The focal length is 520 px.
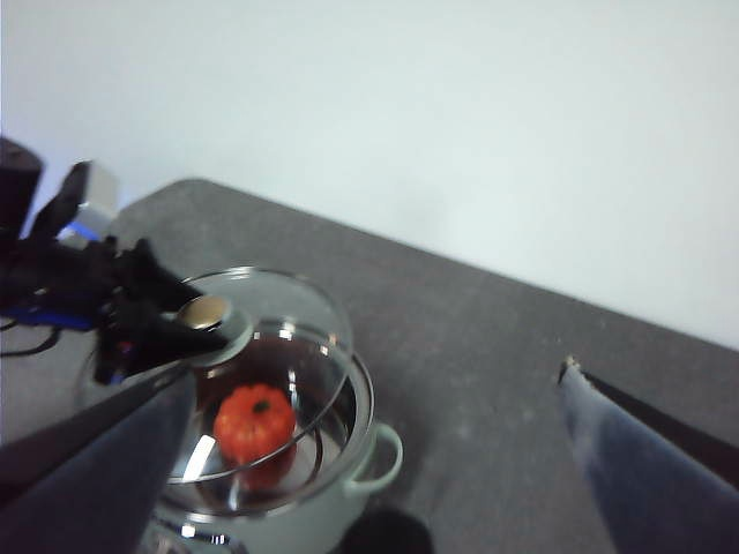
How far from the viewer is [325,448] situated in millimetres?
572

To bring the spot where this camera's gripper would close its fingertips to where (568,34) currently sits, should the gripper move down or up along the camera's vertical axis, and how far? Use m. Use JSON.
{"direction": "up", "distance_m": 0.329}

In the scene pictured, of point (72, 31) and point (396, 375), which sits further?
point (72, 31)

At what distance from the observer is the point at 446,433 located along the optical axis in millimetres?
637

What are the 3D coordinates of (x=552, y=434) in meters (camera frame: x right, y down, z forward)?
(0.214, 0.196, 0.643)

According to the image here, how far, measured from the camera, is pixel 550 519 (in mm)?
556

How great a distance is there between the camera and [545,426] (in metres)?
0.65

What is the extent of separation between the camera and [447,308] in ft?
2.68

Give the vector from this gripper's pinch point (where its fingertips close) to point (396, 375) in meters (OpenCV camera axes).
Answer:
(0.024, 0.111, 0.573)

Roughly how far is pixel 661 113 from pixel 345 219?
54.8cm

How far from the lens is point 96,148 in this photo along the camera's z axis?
3.966ft

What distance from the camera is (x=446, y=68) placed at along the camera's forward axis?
2.473 ft

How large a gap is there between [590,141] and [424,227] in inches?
12.30

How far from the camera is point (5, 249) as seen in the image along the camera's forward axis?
13.51 inches

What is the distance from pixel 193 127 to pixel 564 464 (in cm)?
89.2

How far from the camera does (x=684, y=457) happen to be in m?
0.09

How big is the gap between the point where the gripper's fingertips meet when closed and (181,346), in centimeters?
34.4

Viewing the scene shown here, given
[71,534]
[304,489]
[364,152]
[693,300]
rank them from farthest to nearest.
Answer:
[364,152], [693,300], [304,489], [71,534]

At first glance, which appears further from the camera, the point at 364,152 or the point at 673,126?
the point at 364,152

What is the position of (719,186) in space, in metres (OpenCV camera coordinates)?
(0.439, -0.115, 0.673)

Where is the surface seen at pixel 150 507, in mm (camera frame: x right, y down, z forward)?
(-47, 48, 107)

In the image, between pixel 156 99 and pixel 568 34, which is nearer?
pixel 568 34

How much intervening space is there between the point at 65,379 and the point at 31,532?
706 millimetres

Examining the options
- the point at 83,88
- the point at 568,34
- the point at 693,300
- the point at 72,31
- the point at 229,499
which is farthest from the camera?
the point at 83,88

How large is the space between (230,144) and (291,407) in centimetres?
64.6

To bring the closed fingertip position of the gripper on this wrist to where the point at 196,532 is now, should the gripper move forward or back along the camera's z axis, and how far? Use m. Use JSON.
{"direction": "forward", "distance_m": 0.273}

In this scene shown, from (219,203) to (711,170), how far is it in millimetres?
827
